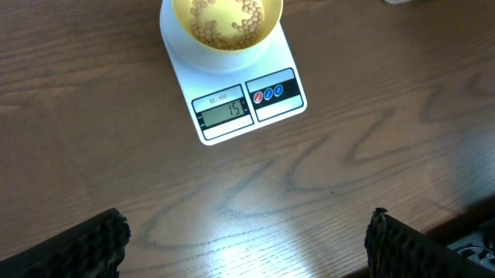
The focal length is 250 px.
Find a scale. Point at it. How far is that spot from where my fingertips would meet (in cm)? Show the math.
Where the fingertips would meet: pixel (246, 227), depth ≈ 9.5 cm
Scale: pixel (243, 92), depth ≈ 32.7 cm
Ahead = object depth − fingertip depth = 32.7 − 9.5 = 23.2 cm
Right of the fingertips ≈ -0.7 cm
Down from the fingertips ≈ -9.5 cm
Distance = √(ahead² + right² + down²) = √(23.2² + (-0.7)² + (-9.5)²) = 25.1 cm
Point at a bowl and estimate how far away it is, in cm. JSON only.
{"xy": [224, 11], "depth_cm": 30.4}
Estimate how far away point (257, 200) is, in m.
0.345
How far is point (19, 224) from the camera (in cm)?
30.8
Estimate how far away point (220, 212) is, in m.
0.338
